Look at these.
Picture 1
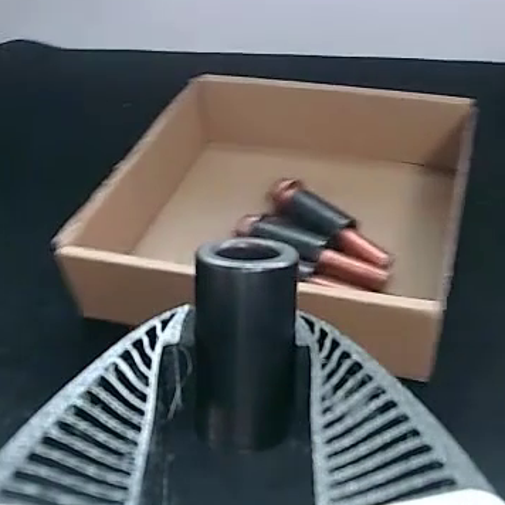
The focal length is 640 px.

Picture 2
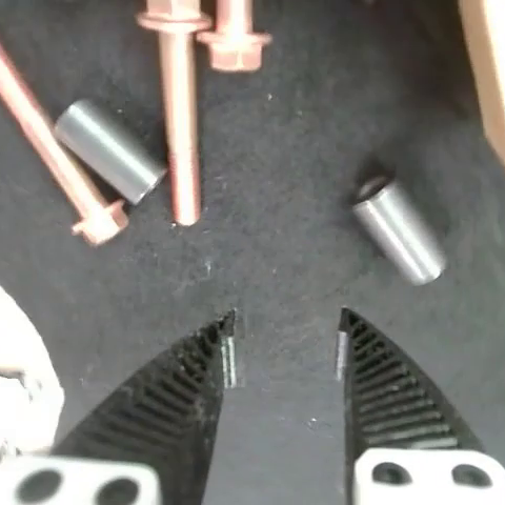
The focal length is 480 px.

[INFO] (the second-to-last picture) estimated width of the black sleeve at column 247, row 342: 1.8 cm
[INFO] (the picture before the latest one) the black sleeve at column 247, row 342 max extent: 3.9 cm
